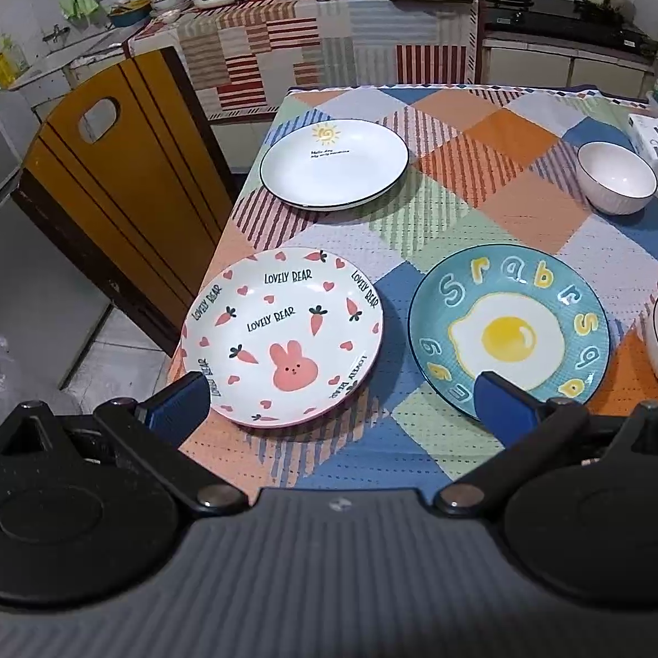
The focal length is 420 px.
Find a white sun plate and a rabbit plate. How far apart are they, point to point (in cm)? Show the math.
White sun plate: pixel (332, 163), depth ≈ 59.0 cm
Rabbit plate: pixel (282, 336), depth ≈ 41.5 cm
Gap across the image ≈ 23.1 cm
Depth gap = 59.0 - 41.5 = 17.5 cm
Straight-line distance = sqrt(gap across the image^2 + depth gap^2) = sqrt(23.1^2 + 17.5^2) = 29.0 cm
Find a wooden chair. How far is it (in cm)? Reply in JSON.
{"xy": [109, 169], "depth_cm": 56.6}
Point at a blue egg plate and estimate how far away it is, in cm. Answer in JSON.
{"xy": [508, 330], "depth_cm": 38.5}
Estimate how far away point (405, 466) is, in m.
0.32
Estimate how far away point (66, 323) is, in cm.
125.2
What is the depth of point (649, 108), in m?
0.58
